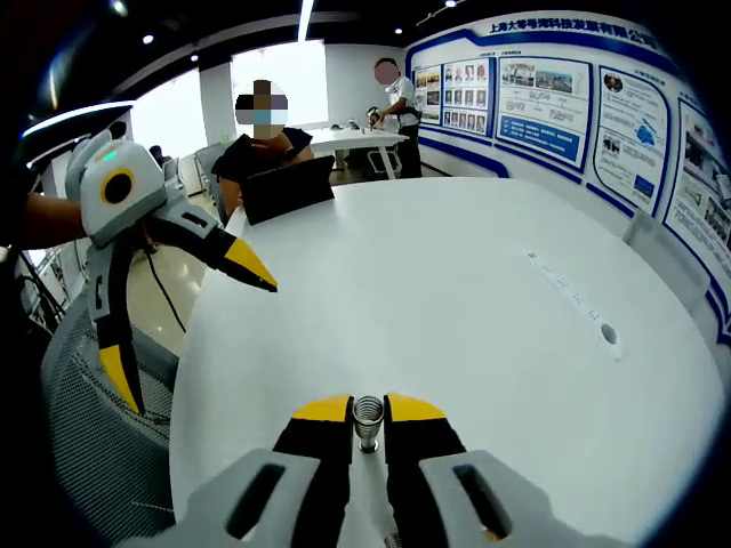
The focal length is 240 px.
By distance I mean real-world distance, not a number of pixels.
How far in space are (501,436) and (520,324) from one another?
151 millimetres

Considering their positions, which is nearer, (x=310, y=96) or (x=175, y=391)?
(x=175, y=391)

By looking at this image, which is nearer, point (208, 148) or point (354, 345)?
point (354, 345)

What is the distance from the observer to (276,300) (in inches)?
12.35

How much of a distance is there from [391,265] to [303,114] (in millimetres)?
4460

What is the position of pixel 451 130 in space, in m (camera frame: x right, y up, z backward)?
(1.193, 2.211, -2.861)

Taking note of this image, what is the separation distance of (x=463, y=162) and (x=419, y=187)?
2.89m

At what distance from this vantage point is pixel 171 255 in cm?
198.4

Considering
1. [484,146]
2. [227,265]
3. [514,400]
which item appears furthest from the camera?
[484,146]

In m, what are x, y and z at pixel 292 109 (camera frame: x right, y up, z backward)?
(-1.369, 3.096, -3.325)

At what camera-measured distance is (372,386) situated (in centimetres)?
21.8

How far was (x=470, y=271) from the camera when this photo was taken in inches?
13.78

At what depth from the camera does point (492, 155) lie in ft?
7.56

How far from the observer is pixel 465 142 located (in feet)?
8.79

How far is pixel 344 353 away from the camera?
0.25 meters

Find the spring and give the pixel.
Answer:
(366, 419)

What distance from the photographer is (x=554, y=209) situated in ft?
1.95

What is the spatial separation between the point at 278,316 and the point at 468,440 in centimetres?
25.7
